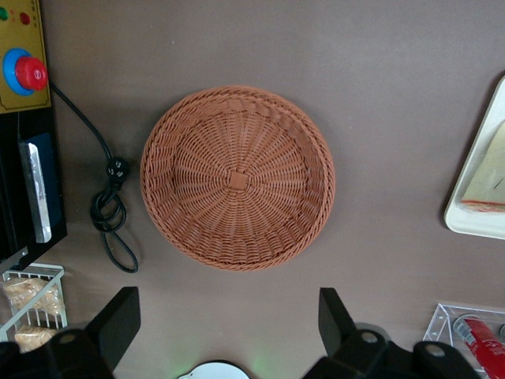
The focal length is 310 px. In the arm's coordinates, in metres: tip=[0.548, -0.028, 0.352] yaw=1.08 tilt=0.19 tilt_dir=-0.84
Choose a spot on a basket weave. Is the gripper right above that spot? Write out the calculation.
Basket weave: pixel (237, 173)
Where the gripper would land: (258, 154)
Gap right in the picture ≈ -0.034 m
Gap up in the picture ≈ -0.030 m
Picture right, in the arm's axes = (cos(yaw), sin(yaw)) = (cos(1.08), sin(1.08)) = (0.471, 0.882)
Picture up, in the arm's axes = (-sin(yaw), cos(yaw)) = (-0.882, 0.471)
Move = gap right × picture right + gap up × picture up = -0.034 × (0.471, 0.882) + (-0.030) × (-0.882, 0.471) = (0.010, -0.044) m
Target = tip + move = (0.548, -0.028) + (0.010, -0.044) = (0.558, -0.072) m
Length of the move = √(0.010² + (-0.044)²) = 0.045 m
Lined up (within 0.02 m)? 0.045 ≥ 0.02, so no
